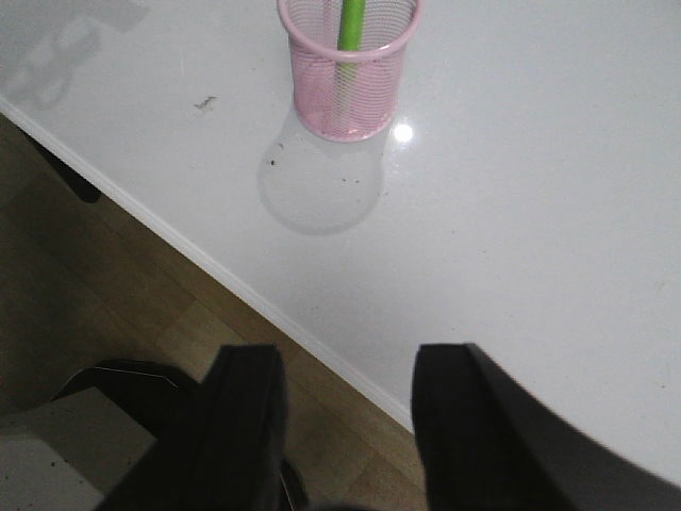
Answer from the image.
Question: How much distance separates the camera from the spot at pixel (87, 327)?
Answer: Around 1161mm.

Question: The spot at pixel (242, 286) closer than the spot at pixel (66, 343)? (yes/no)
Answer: Yes.

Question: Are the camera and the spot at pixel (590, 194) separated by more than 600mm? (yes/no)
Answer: No.

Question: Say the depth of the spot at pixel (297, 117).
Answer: Around 408mm.

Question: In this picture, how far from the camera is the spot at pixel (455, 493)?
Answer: Around 78mm.

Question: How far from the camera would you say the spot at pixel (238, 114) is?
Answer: Around 407mm.

